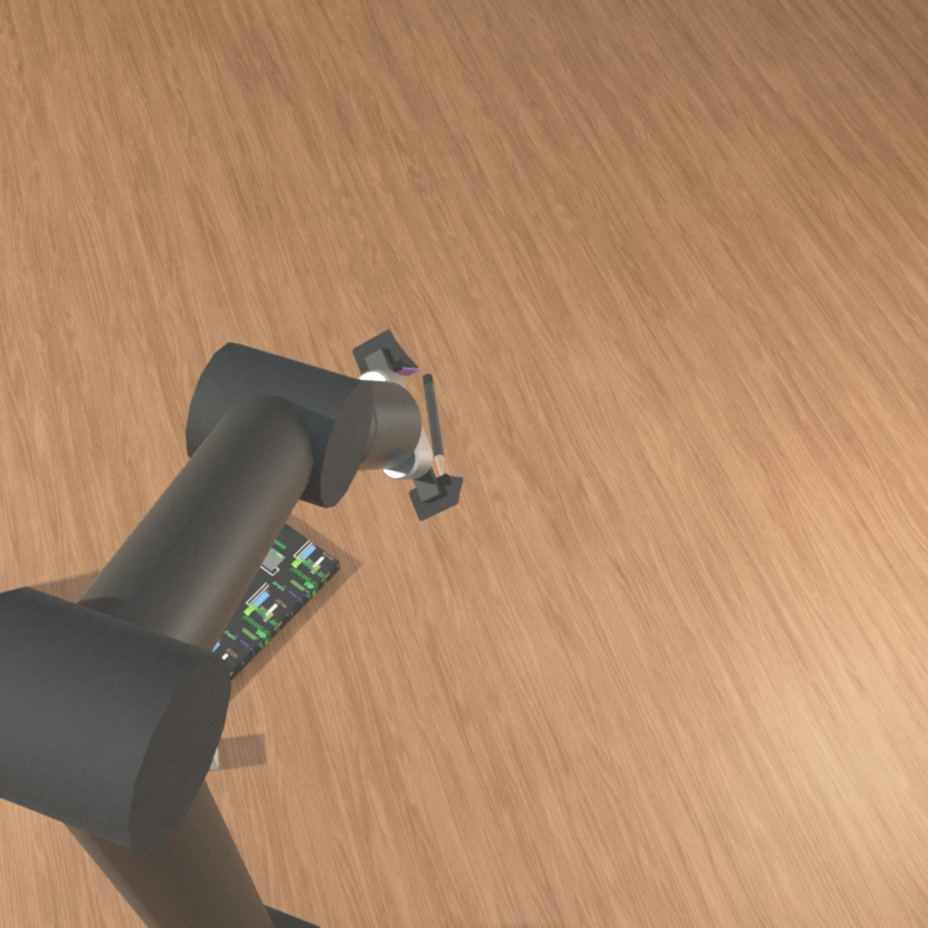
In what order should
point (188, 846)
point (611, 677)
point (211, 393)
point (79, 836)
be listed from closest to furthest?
point (79, 836) → point (188, 846) → point (211, 393) → point (611, 677)

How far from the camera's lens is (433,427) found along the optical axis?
107.0 cm

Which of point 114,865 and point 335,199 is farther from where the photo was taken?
point 335,199

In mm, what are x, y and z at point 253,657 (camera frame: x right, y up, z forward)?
(-222, -205, 1289)

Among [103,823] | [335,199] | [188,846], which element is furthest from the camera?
[335,199]

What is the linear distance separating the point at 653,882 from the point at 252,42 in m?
1.38

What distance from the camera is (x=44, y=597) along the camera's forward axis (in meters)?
0.57

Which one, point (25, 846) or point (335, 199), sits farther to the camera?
point (335, 199)

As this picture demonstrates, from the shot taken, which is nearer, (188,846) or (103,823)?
(103,823)

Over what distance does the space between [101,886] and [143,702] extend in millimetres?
730

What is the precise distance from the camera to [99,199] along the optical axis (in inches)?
66.26

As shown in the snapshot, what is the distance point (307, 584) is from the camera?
52.08 inches

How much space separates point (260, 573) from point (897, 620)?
696 millimetres

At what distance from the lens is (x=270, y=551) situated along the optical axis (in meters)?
1.35

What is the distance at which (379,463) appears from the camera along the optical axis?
94.8cm

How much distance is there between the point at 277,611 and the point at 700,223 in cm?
80.4

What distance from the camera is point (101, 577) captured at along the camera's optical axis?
0.62 metres

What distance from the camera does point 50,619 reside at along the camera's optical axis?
21.58 inches

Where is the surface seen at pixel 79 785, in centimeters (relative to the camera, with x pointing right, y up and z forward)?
(-16.3, -13.6, 51.6)

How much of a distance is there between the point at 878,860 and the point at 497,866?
0.37 meters

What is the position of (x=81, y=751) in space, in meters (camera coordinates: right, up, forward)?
(-0.161, -0.121, 0.514)

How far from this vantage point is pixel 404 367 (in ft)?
3.47

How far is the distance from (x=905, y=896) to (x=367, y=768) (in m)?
0.53
